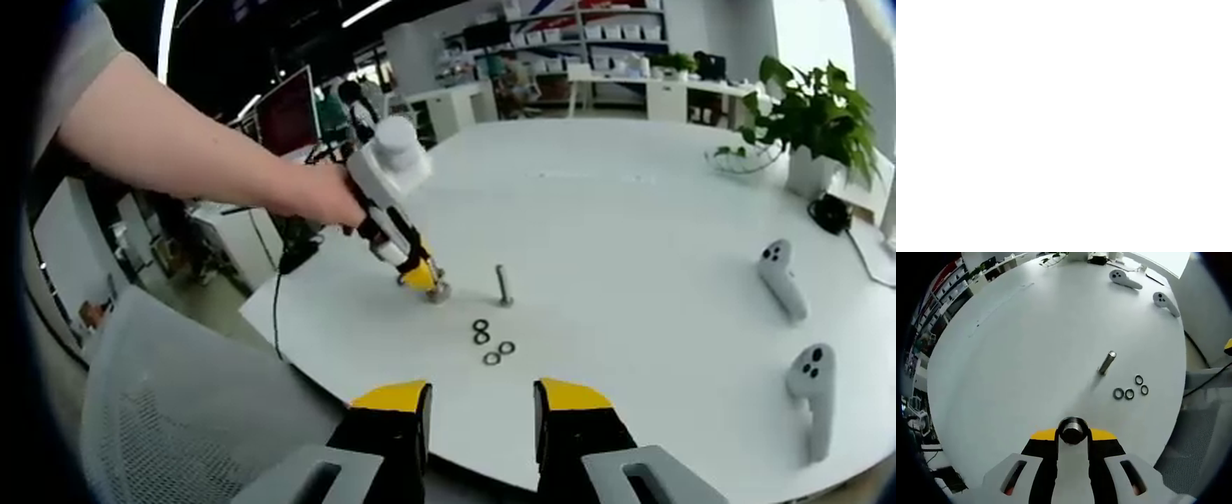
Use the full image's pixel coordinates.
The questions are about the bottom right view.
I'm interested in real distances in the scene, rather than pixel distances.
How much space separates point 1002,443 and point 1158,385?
1.026 ft

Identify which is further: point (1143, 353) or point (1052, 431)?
point (1143, 353)

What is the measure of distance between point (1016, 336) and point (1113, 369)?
20.7cm

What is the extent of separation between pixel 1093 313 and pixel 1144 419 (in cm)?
24.0

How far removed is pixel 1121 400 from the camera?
0.16m

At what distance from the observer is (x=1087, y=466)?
5.42 inches

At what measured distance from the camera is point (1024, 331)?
0.21 metres

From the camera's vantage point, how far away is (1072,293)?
0.25 metres

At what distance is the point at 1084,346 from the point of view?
0.631 ft

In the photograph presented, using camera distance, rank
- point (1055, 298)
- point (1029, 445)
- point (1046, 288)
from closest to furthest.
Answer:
point (1029, 445) < point (1055, 298) < point (1046, 288)

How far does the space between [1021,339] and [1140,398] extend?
0.830 ft

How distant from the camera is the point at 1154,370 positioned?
0.577 ft

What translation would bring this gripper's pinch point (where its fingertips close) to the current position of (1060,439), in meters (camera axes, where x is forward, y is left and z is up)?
(0.028, 0.013, -0.039)

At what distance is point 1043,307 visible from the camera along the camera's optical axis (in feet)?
0.76

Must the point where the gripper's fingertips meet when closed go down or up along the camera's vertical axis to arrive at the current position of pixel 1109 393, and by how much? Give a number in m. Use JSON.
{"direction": "up", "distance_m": 0.030}

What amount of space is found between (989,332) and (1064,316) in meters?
0.20

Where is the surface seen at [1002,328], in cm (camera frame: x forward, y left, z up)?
(21.8, 17.0, 12.8)

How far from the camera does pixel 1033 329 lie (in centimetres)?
20.9

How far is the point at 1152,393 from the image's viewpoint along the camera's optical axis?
16.5 cm

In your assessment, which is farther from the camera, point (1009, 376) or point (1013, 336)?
point (1013, 336)

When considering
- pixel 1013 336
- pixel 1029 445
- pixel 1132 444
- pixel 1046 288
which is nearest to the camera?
pixel 1029 445

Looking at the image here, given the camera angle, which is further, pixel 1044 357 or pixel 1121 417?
pixel 1044 357

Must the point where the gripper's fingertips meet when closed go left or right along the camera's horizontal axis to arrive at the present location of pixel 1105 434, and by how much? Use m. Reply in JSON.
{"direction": "right", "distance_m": 0.033}

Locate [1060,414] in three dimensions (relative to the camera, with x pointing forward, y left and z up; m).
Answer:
(0.162, 0.015, -0.051)

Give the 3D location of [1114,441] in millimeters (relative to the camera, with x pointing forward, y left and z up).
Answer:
(73, -34, -48)

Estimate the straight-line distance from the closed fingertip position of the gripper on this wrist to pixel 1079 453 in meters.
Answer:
0.07

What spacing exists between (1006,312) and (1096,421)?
0.35 m
